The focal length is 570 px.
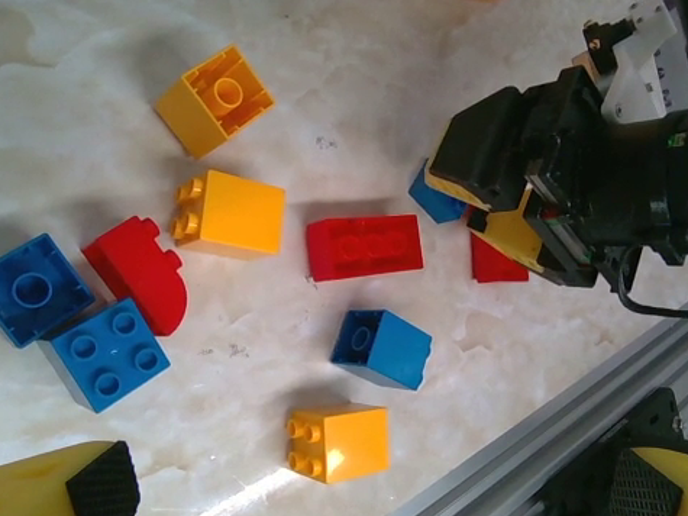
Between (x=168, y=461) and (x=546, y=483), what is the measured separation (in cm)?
28.1

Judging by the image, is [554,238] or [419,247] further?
[419,247]

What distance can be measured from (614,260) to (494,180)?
0.074 meters

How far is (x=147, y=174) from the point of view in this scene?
0.876ft

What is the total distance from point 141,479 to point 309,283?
12.4 cm

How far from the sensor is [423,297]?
35.6 centimetres

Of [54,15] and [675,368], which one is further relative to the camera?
[675,368]

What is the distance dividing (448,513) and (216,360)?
18.4 cm

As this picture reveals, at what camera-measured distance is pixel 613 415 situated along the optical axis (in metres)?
0.462

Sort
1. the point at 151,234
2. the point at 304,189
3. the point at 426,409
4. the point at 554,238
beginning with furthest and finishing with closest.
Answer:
the point at 426,409 > the point at 304,189 > the point at 554,238 > the point at 151,234

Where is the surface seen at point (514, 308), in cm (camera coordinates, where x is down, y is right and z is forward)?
(3.6, 12.3, 40.5)

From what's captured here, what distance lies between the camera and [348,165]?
1.096ft

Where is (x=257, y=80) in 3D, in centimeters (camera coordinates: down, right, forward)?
(-7.9, -3.8, 25.7)

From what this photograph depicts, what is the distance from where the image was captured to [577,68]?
0.251 m

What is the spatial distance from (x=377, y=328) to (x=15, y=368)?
0.162 meters

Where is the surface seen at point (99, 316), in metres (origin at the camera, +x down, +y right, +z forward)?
(0.022, -0.090, 0.213)

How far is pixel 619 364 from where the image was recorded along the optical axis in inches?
18.78

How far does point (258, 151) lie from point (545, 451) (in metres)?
0.297

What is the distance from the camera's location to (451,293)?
0.370 metres

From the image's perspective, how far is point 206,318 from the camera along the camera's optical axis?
0.906 feet

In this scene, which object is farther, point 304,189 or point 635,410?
point 635,410

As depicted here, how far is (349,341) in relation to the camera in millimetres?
315

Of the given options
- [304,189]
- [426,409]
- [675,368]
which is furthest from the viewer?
[675,368]
